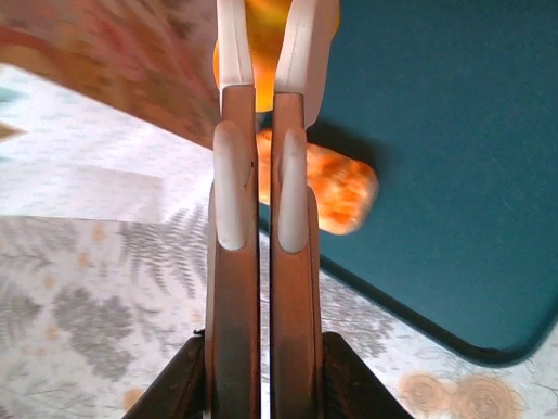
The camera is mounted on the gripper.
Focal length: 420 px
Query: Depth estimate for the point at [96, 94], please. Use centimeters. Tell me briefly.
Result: The point at [96, 94] has a depth from the camera of 22.8 cm.
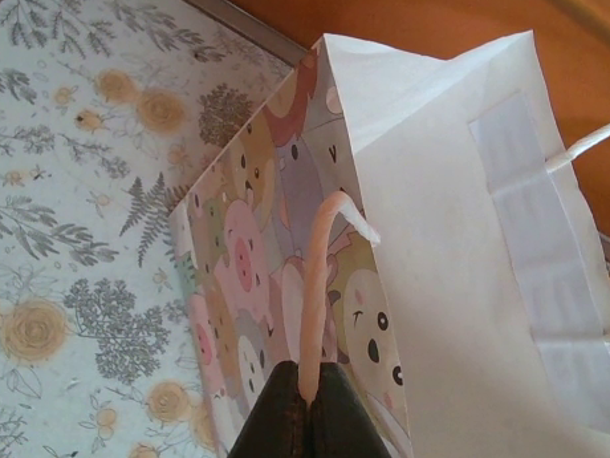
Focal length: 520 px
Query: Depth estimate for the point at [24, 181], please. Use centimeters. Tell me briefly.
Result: The point at [24, 181] has a depth from the camera of 37.1 cm.
